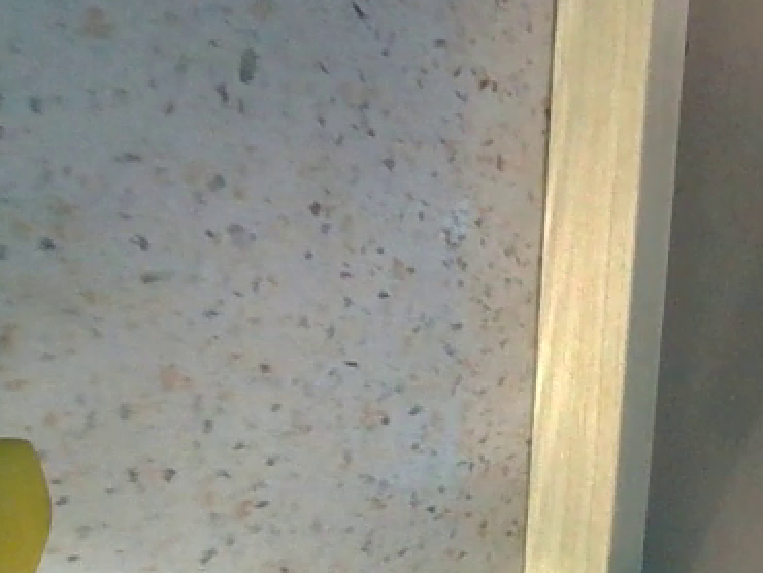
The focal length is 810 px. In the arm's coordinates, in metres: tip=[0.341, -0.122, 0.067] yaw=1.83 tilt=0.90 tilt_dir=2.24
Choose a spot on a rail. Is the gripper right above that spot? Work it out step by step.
Rail: pixel (615, 217)
Going straight down, the gripper lands at: (180, 369)
Error right in the picture ≈ 0.094 m
Error up in the picture ≈ 0.014 m
Picture right, in the arm's axes = (cos(yaw), sin(yaw)) = (cos(1.83), sin(1.83)) = (-0.256, 0.967)
Picture up, in the arm's axes = (-sin(yaw), cos(yaw)) = (-0.967, -0.256)
Move = error right × picture right + error up × picture up = 0.094 × (-0.256, 0.967) + 0.014 × (-0.967, -0.256) = (-0.038, 0.087) m
Goal = tip + move = (0.341, -0.122) + (-0.038, 0.087) = (0.303, -0.035) m
Distance to move = √((-0.038)² + 0.087²) = 0.095 m
Lined up (within 0.02 m)? 0.095 ≥ 0.02, so no
